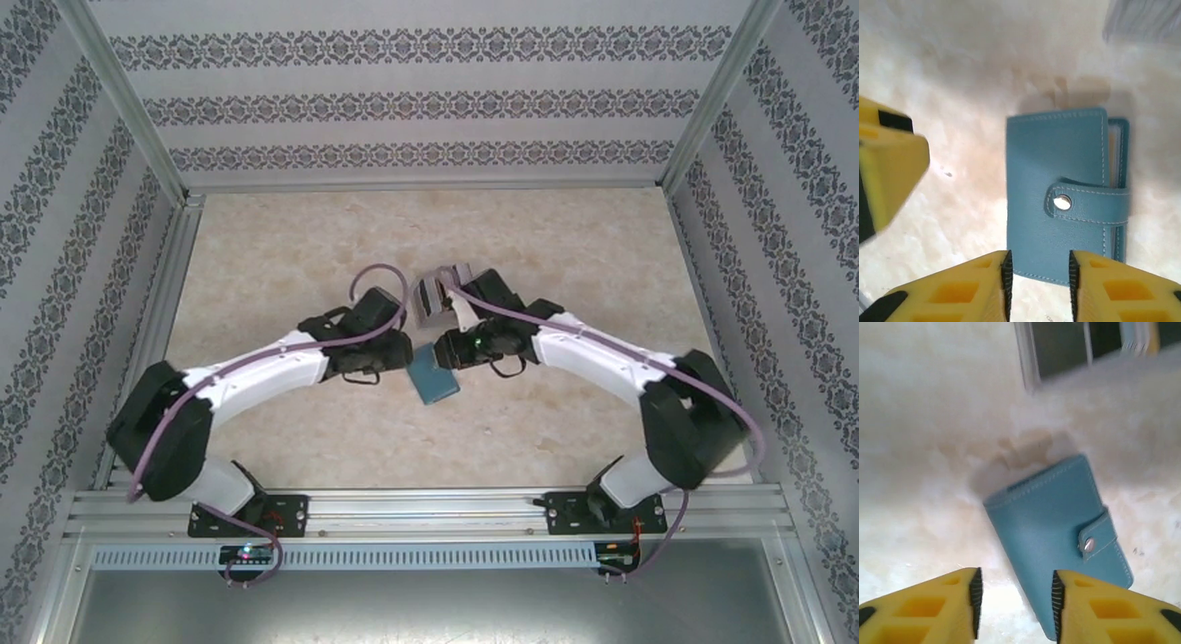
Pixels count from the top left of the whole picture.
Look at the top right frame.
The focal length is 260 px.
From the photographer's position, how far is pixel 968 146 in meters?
0.219

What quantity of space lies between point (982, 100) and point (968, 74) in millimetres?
26

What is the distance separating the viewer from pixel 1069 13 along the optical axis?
0.174 m

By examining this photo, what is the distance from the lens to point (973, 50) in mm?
214

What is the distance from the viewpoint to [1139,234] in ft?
0.510

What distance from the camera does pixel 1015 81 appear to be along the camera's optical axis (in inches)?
7.70

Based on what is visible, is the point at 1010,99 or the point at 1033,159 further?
the point at 1010,99

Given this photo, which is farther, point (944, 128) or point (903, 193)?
point (944, 128)

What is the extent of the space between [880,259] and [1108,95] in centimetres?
27.2

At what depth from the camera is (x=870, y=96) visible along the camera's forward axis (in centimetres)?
28.1

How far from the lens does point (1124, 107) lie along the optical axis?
0.158 m

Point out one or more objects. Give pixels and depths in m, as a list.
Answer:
- strap (1090, 204): 0.143 m
- snapped-shut card holder (1059, 194): 0.149 m
- bench (959, 81): 0.222 m

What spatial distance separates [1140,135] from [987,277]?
0.410ft

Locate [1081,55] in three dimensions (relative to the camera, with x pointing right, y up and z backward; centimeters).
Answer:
(4.0, 6.9, -17.1)

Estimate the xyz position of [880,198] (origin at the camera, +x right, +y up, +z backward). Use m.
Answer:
(-0.048, -0.013, -0.094)

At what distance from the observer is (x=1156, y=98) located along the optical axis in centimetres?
14.9

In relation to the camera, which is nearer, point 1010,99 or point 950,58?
point 1010,99

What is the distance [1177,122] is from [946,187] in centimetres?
18.2
